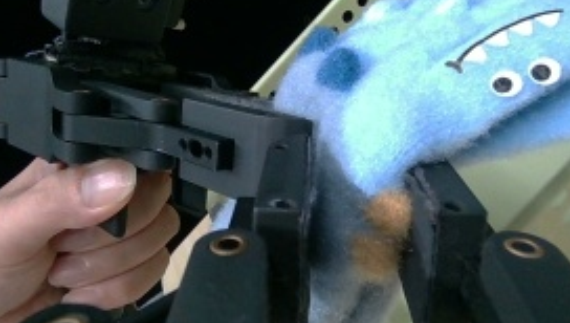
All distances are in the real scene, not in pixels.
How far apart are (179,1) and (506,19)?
0.162 m

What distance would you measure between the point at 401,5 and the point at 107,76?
0.372 ft

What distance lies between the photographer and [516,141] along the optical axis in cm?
8.3

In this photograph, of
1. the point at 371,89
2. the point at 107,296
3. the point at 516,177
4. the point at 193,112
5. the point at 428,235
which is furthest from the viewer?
the point at 516,177

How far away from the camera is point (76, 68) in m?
0.165

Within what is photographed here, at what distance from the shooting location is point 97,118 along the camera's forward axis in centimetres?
13.3

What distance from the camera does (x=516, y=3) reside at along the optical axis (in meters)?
0.085

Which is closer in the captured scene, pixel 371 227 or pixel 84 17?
pixel 371 227

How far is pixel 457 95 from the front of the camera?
0.083 m

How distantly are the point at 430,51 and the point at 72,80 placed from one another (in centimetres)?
11.9

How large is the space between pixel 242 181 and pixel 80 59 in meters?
0.092

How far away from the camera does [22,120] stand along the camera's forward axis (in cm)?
15.8

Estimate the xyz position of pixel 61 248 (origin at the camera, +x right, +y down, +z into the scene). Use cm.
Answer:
(-8.6, 3.3, 18.1)

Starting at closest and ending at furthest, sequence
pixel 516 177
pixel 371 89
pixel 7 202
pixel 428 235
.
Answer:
1. pixel 428 235
2. pixel 371 89
3. pixel 7 202
4. pixel 516 177

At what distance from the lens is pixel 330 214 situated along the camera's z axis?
0.092 meters

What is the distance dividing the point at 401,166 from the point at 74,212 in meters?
0.114

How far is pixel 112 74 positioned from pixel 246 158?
81mm

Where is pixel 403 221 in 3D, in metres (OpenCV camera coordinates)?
(0.022, 0.011, 0.084)

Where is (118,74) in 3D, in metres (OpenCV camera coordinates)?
(-0.064, -0.033, 0.175)

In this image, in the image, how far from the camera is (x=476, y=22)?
0.086m

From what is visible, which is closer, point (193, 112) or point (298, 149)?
point (298, 149)

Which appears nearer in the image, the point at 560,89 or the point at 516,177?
the point at 560,89

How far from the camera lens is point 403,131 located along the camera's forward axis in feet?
0.279
